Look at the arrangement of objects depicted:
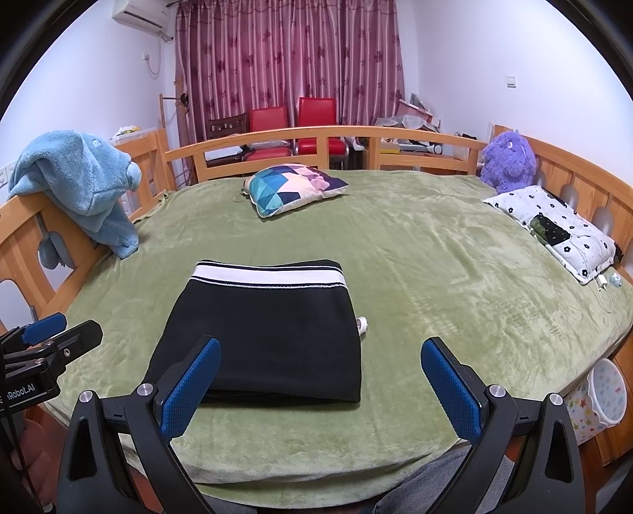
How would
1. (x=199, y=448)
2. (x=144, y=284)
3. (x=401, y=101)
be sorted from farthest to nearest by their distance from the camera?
(x=401, y=101) → (x=144, y=284) → (x=199, y=448)

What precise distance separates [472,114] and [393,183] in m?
1.174

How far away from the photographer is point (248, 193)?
932 mm

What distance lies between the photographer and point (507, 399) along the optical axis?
0.198ft

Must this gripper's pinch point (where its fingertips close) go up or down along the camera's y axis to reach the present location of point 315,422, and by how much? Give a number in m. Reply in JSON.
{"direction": "down", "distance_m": 0.168}

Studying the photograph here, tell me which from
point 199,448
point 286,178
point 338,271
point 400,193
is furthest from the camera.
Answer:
point 400,193

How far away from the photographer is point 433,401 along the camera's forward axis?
0.957 ft

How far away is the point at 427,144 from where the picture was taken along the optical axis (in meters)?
1.947

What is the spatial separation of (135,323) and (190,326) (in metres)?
0.198

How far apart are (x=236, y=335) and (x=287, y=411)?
0.138 m

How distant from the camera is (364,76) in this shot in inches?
74.56

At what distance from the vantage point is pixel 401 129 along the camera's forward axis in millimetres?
1072

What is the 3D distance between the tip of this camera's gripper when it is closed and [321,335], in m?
0.228

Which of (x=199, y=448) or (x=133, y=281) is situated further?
(x=133, y=281)

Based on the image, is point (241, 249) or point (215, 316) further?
point (241, 249)

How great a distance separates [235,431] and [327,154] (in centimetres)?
120.2

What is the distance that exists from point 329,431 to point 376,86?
2.766 meters

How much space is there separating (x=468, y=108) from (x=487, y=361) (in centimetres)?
195.1

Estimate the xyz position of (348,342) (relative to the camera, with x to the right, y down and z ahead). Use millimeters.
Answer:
(39, 105, 341)

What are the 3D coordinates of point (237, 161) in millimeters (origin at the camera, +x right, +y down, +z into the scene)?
(-684, -882, 1773)

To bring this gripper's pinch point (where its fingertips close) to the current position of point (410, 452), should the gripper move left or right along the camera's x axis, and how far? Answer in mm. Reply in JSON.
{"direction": "right", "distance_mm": 116}

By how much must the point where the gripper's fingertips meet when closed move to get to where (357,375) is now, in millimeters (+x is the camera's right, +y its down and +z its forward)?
(48, 107, 180)

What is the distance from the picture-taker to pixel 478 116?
4.157 feet

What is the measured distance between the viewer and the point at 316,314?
1.232 feet

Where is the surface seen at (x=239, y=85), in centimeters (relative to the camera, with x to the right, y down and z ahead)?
(-80.4, -182.6, 181.4)

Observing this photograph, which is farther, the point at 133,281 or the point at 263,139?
the point at 263,139

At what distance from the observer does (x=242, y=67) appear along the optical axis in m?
1.701
